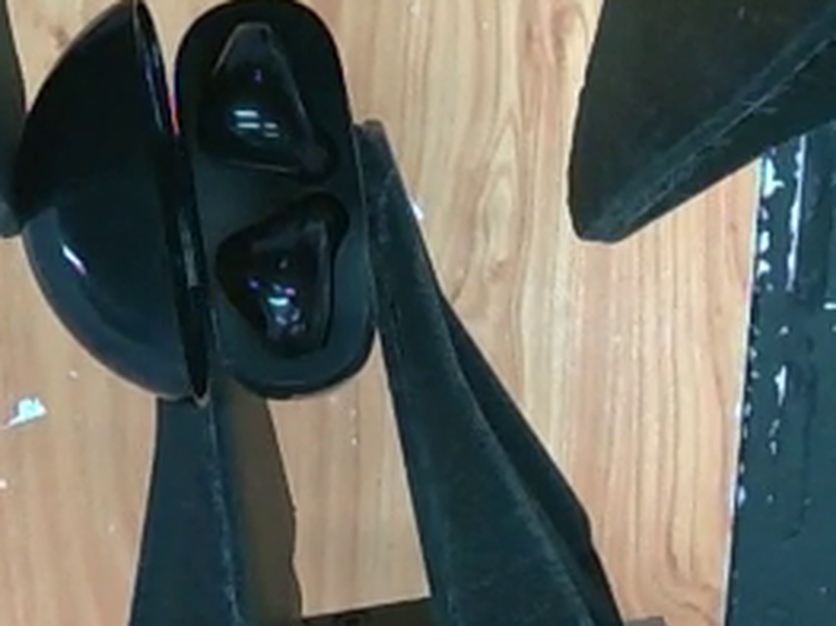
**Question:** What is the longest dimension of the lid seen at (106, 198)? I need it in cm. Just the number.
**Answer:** 3.8

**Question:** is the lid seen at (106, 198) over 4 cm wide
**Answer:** No

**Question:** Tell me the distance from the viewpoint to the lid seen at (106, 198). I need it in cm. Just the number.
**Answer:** 13.5

